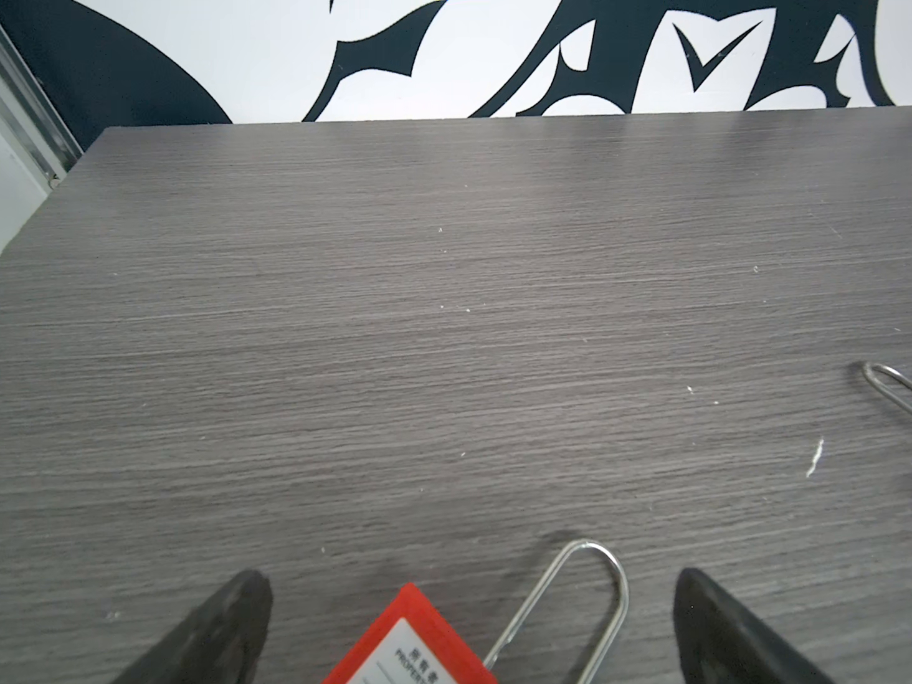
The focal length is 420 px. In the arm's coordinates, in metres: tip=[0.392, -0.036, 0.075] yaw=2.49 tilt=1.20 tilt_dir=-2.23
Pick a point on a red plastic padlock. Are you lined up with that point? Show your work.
Red plastic padlock: at (402, 673)
Spot straight below the gripper: (460, 640)
Offset right in the image ≈ -0.017 m
Offset up in the image ≈ -0.008 m
Image right, in the arm's axes = (cos(yaw), sin(yaw)) = (cos(2.49), sin(2.49)) = (-0.795, 0.606)
Image up, in the arm's axes = (-sin(yaw), cos(yaw)) = (-0.606, -0.795)
Move = offset right × image right + offset up × image up = -0.017 × (-0.795, 0.606) + (-0.008) × (-0.606, -0.795) = (0.018, -0.004) m
Target = tip + move = (0.392, -0.036) + (0.018, -0.004) = (0.410, -0.040) m
Length of the move = √(0.018² + (-0.004)²) = 0.018 m
Lined up (within 0.02 m)? 0.018 < 0.02, so yes
